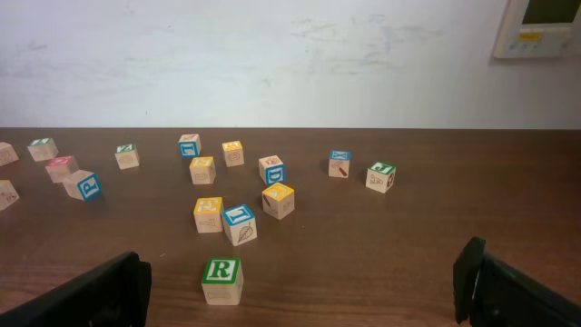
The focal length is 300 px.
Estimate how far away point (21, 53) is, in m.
0.587
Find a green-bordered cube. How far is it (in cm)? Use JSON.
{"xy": [222, 281], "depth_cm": 25.9}
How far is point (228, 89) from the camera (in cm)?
60.1
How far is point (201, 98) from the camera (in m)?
0.614
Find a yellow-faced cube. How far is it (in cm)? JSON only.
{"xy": [277, 194], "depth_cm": 37.0}
